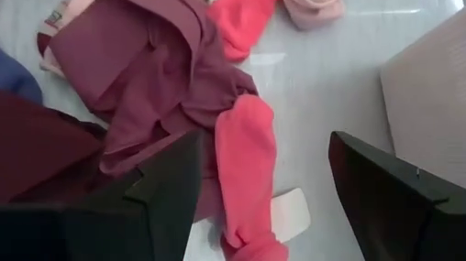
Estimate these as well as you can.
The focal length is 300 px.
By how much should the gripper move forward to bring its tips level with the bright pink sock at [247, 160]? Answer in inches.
Approximately 2.9in.
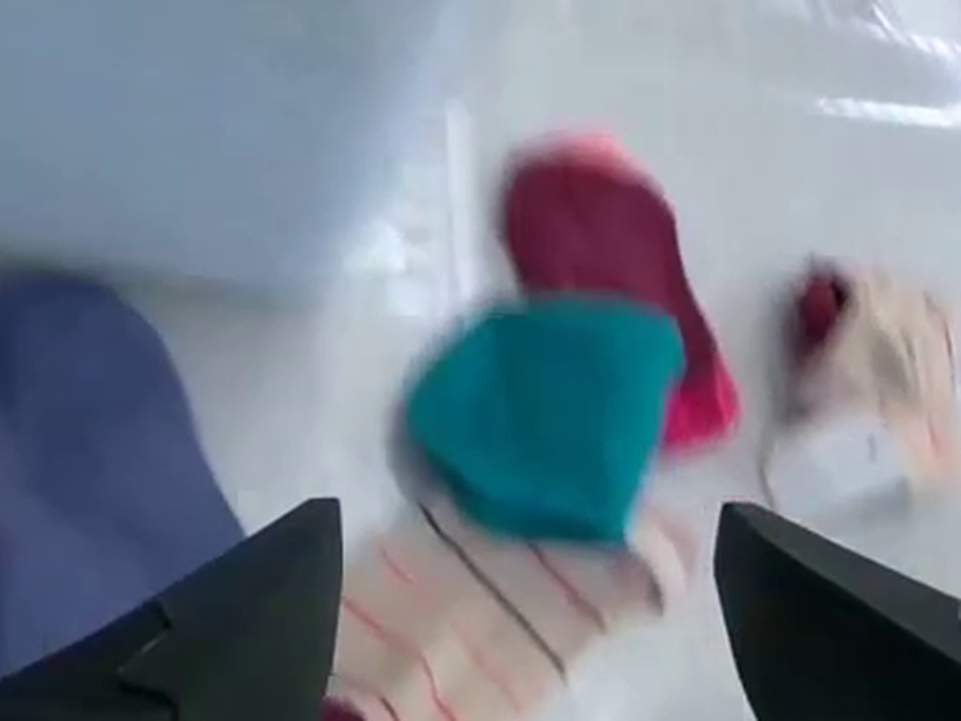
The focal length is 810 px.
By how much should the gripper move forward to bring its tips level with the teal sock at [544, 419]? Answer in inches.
Approximately 6.1in.
